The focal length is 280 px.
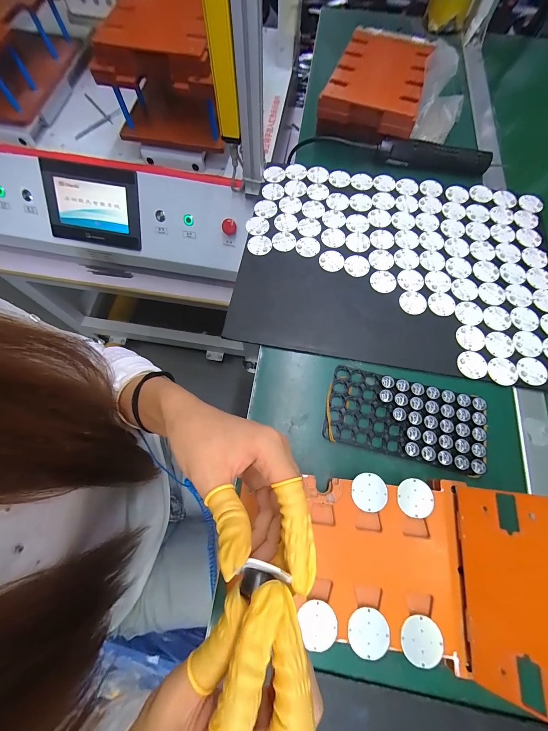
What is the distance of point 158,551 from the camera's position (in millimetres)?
447

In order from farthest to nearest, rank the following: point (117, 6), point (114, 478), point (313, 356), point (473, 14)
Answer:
point (473, 14) > point (117, 6) > point (313, 356) > point (114, 478)

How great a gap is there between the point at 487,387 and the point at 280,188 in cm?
45.5

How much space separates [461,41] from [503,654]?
1.138 m

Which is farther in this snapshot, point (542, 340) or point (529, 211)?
point (529, 211)

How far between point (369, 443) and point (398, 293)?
0.229m

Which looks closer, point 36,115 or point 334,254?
point 334,254

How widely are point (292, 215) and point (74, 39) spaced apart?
2.154 feet

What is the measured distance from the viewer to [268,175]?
0.504 meters

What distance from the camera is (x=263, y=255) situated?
457mm

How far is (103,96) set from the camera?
58.5 centimetres

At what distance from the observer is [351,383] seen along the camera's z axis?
38.4 cm

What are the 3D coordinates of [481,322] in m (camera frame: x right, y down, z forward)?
(0.303, -0.062, 0.414)

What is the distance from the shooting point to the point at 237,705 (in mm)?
125

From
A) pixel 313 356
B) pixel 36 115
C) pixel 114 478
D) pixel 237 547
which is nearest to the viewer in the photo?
pixel 237 547

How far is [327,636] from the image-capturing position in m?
0.272

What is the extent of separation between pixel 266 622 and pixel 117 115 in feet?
2.820

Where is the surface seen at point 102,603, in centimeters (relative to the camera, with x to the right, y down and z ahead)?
(-16.5, 23.0, 27.4)

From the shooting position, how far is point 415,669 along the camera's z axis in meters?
0.289

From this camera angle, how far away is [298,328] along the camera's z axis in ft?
1.365

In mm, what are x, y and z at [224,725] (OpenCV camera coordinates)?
(-21, 154, 122)

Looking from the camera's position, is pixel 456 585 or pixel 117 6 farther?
pixel 117 6

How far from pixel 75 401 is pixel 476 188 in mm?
677
